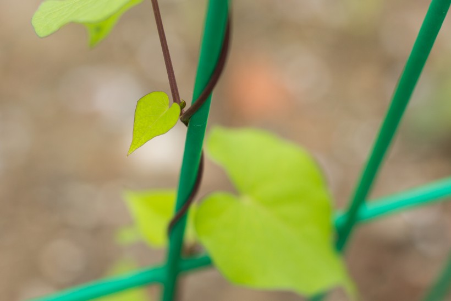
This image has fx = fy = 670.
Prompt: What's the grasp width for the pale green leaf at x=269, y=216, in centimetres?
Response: ~5.1 centimeters

